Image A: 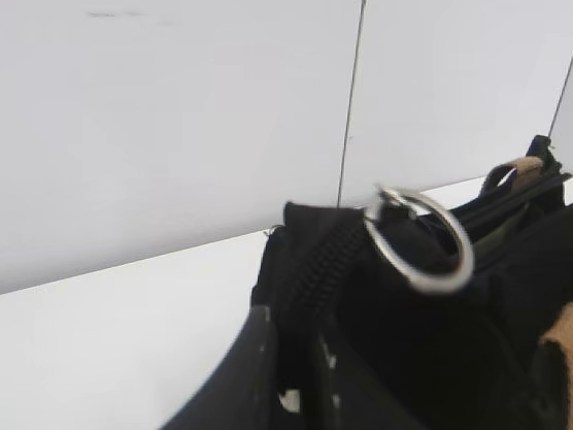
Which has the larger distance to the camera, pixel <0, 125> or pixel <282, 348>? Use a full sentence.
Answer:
Comparing pixel <0, 125> with pixel <282, 348>, the object at greater depth is pixel <0, 125>.
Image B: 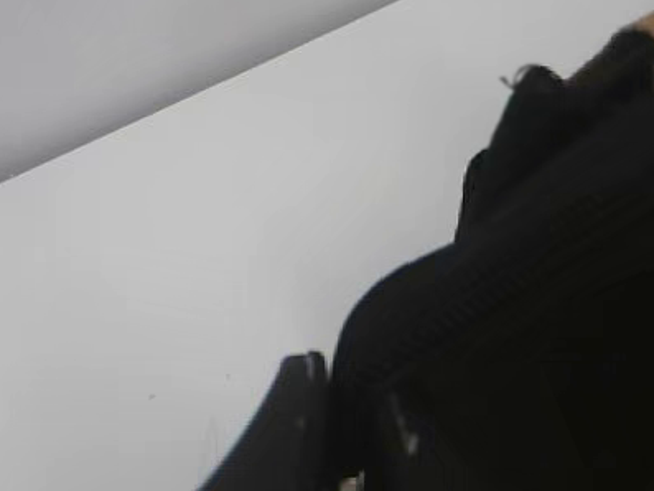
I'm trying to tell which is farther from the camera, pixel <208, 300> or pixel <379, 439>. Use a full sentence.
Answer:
Measured from the camera, the farther of pixel <208, 300> and pixel <379, 439> is pixel <208, 300>.
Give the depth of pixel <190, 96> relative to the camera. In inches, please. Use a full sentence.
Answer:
Pixel <190, 96> has a depth from the camera of 21.2 inches.
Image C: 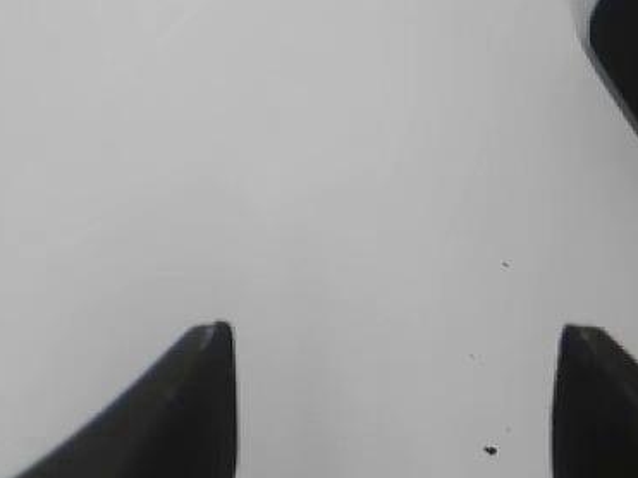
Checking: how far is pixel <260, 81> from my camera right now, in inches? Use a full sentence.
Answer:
The range from the camera to pixel <260, 81> is 19.1 inches.
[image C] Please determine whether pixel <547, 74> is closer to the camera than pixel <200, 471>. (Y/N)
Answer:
N
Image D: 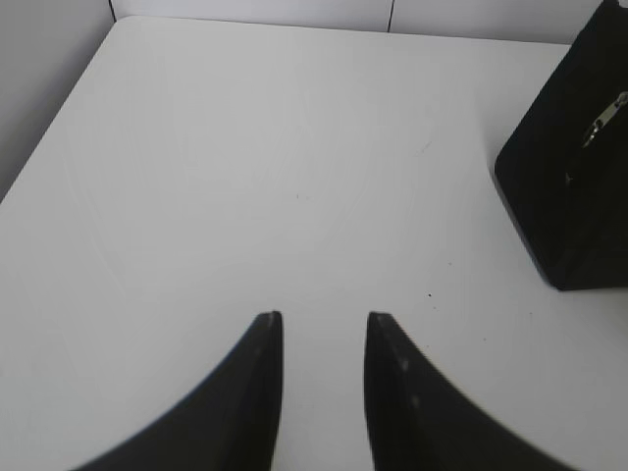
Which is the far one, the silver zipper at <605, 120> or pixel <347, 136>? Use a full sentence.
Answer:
As for the silver zipper at <605, 120> and pixel <347, 136>, the farther away is pixel <347, 136>.
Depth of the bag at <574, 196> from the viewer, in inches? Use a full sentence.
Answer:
The bag at <574, 196> lies at roughly 14.9 inches from the camera.
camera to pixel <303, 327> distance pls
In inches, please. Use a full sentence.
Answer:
Seen from the camera, pixel <303, 327> lies at a depth of 15.1 inches.
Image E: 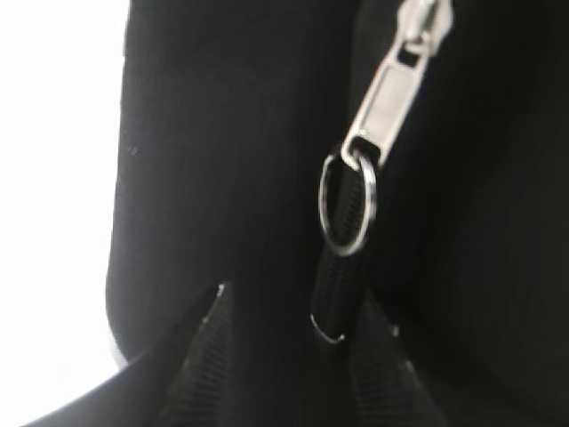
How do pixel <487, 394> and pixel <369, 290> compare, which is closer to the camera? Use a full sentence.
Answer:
Between pixel <487, 394> and pixel <369, 290>, the one closer to the camera is pixel <487, 394>.
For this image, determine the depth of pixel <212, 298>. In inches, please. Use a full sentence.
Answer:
The camera is separated from pixel <212, 298> by 4.1 inches.
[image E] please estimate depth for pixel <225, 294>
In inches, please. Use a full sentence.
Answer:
Pixel <225, 294> appears at a camera distance of 4.3 inches.
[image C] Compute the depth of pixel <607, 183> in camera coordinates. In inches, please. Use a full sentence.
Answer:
The distance from the camera to pixel <607, 183> is 17.8 inches.
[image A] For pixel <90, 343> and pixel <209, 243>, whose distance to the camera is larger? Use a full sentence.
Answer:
Between pixel <90, 343> and pixel <209, 243>, the one lying at greater depth is pixel <209, 243>.
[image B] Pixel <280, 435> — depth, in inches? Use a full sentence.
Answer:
The camera is separated from pixel <280, 435> by 3.7 inches.
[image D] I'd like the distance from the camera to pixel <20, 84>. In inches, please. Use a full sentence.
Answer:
Relative to the camera, pixel <20, 84> sits at a depth of 19.3 inches.
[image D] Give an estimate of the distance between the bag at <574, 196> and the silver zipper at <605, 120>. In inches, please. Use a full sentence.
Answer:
The bag at <574, 196> and the silver zipper at <605, 120> are 2.5 inches apart.
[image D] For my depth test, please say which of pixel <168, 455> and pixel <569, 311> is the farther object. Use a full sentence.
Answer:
Comparing pixel <168, 455> with pixel <569, 311>, the object at greater depth is pixel <569, 311>.
